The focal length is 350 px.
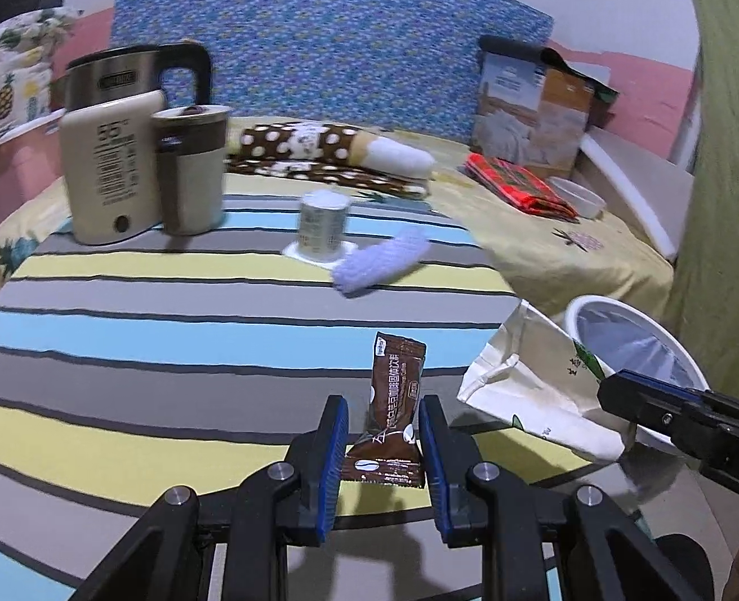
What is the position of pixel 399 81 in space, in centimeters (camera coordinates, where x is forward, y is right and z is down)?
(126.5, 11.7, -93.6)

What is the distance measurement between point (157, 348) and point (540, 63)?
1.337 m

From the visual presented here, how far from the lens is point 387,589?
123 millimetres

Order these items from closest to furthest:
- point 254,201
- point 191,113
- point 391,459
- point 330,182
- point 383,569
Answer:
point 391,459, point 383,569, point 191,113, point 254,201, point 330,182

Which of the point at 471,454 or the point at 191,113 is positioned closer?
the point at 471,454

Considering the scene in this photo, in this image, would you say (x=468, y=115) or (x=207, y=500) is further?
(x=468, y=115)

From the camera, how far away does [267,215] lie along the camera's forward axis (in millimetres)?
412

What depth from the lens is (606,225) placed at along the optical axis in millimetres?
1024

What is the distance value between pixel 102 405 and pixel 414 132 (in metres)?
1.545

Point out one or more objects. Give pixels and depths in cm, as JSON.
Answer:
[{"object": "glossy brown foil wrapper", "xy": [392, 411], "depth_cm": 12.6}, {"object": "bed", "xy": [136, 349], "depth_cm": 21.3}]

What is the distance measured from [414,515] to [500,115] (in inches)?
57.18

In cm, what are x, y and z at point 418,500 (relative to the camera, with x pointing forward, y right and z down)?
(16.7, 2.6, 10.9)

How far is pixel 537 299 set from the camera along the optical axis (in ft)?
2.319

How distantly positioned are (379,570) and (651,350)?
0.461 m

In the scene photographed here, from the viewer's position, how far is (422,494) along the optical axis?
170mm

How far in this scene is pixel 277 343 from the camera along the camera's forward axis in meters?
0.247

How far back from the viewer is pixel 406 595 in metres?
0.121

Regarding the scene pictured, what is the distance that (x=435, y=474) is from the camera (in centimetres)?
8.0
